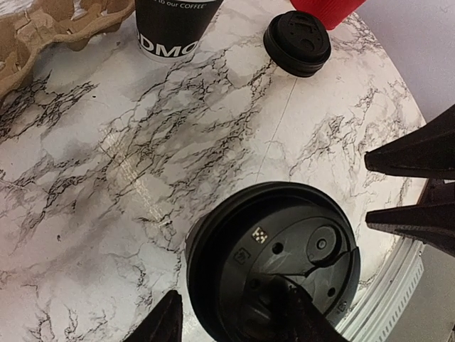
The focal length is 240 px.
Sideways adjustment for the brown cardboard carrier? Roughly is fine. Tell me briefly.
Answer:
Close to 17 centimeters left.
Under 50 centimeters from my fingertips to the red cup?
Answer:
yes
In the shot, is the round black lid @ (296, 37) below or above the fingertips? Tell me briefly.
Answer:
The round black lid @ (296, 37) appears above the fingertips in the shot.
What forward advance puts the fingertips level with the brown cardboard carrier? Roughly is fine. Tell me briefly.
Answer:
About 13 centimeters, forward only.
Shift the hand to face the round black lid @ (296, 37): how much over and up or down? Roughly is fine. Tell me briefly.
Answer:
The offset is 8 centimeters right and 13 centimeters up.
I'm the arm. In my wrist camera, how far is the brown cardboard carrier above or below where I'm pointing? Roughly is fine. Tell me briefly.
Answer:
Should be 15 centimeters up.
